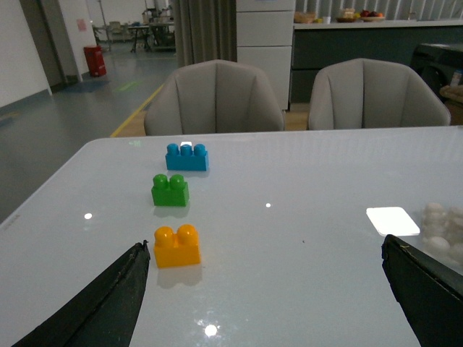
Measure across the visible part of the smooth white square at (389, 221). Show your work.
Actual size ≈ 7.0 cm
Edge pixels: (371, 221), (414, 221)
Apparent size = 414 - 371 = 43 px
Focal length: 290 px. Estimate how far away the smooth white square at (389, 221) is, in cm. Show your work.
Depth = focal length × actual size / apparent size = 290 × 7.0 / 43 = 47.2 cm
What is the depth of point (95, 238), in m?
0.48
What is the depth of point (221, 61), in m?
1.01
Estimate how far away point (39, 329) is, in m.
0.06
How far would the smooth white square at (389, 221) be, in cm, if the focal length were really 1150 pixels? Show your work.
Depth = focal length × actual size / apparent size = 1150 × 7.0 / 43 = 187.2 cm
